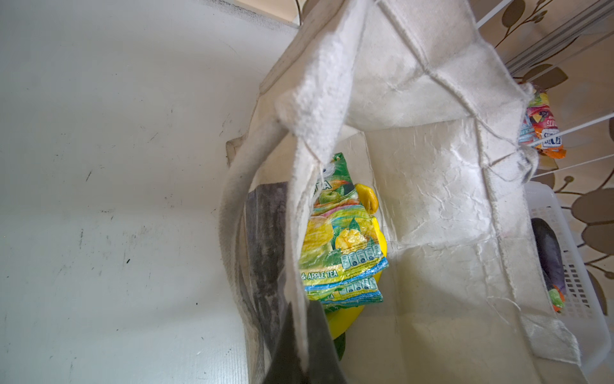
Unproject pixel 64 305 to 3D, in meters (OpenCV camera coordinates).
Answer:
(-0.249, 0.108, 0.220)

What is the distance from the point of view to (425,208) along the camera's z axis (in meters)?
0.26

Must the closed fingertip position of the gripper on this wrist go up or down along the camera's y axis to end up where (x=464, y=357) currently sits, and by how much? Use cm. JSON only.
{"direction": "down", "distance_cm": 10.0}

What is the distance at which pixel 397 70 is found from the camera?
158 millimetres

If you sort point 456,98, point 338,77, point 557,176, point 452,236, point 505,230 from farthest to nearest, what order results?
1. point 557,176
2. point 452,236
3. point 505,230
4. point 456,98
5. point 338,77

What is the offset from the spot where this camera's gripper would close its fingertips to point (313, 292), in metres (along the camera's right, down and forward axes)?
(0.008, 0.033, 0.098)

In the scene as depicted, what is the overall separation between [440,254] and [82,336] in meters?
0.40

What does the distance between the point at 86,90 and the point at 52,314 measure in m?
0.25

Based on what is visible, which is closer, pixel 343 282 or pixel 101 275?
pixel 343 282

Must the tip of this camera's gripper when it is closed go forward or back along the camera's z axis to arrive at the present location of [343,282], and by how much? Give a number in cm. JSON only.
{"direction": "forward", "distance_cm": 9.8}

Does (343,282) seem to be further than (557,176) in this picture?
No

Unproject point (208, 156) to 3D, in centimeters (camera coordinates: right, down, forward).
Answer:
(-14.6, -5.1, 32.1)

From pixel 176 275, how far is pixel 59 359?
0.11 meters

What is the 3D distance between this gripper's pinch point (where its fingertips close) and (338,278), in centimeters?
10.5

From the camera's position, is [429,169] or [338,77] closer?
[338,77]

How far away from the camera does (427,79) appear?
0.516ft

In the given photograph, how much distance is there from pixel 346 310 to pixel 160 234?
9.46 inches

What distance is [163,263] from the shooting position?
26.3 cm

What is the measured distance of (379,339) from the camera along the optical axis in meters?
0.28

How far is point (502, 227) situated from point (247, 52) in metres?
0.46

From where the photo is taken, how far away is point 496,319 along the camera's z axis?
208 mm

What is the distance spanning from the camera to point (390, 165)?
0.27 m

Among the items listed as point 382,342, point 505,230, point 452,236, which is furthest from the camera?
point 382,342

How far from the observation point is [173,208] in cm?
28.4

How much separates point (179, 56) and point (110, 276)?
0.32 m

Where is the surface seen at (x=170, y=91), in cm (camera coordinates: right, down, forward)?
(-20.6, -14.4, 32.5)

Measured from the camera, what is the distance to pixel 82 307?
22.5 centimetres
